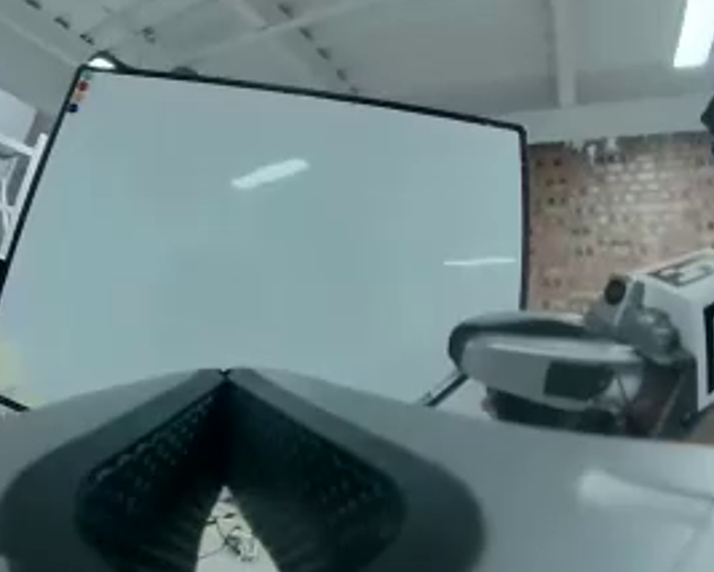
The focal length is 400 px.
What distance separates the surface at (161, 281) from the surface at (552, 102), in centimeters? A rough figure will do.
295 cm
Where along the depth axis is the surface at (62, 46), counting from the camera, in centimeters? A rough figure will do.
199 cm
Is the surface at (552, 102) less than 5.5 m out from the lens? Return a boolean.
true
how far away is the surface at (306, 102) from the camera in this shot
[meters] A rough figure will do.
0.87 m
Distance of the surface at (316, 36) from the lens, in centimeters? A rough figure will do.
219 cm
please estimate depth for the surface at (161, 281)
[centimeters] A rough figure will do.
79 cm
